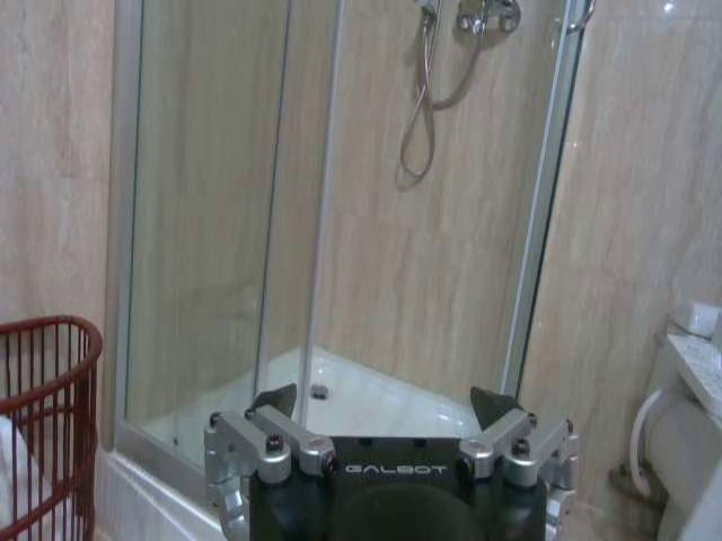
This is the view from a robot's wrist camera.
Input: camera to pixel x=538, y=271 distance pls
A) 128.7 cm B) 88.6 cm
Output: B) 88.6 cm
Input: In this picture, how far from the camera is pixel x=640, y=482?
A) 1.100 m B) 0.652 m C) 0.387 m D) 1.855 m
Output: A) 1.100 m
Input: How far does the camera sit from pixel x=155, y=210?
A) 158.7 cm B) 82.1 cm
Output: B) 82.1 cm
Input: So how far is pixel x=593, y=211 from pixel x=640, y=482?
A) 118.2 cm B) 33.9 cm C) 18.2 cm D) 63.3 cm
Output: D) 63.3 cm
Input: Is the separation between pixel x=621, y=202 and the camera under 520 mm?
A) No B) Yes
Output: A) No
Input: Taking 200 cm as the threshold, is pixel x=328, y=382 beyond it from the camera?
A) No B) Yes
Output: A) No
